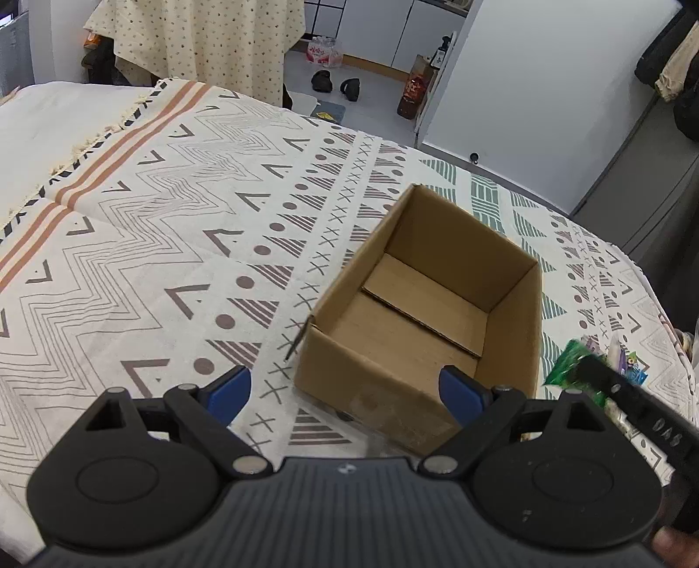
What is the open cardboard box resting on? The cardboard box is resting on a patterned cloth.
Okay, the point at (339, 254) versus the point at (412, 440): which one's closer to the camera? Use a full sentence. Out of the point at (339, 254) and the point at (412, 440), closest to the camera is the point at (412, 440).
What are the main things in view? In view are a black gripper with blue pads, an open brown box, patterned cloths, some colourful packets, dark shoes on the floor and a white door.
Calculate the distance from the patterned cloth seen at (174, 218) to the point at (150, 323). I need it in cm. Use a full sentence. As the crow flies, the patterned cloth seen at (174, 218) to the point at (150, 323) is 14.2 centimetres.
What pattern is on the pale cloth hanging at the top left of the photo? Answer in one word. Dots
